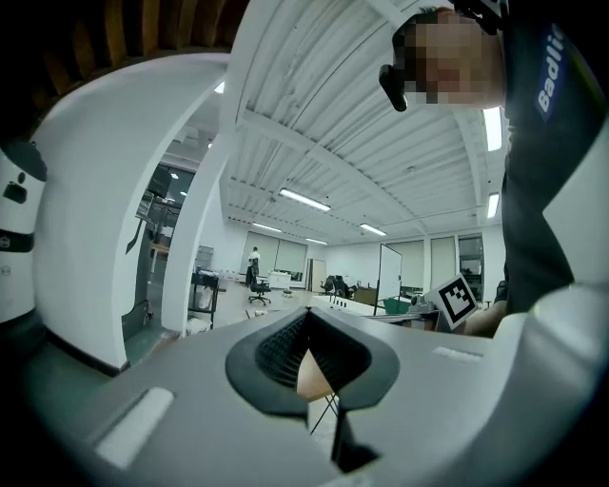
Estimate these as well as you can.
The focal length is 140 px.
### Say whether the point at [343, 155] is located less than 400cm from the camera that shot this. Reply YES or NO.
YES.

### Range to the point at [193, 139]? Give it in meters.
4.451

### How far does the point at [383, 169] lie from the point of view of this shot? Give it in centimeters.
210.7

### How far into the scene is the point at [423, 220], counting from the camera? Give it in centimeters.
340.8

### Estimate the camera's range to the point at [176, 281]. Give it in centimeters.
111.0

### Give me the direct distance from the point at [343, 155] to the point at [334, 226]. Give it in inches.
131.5

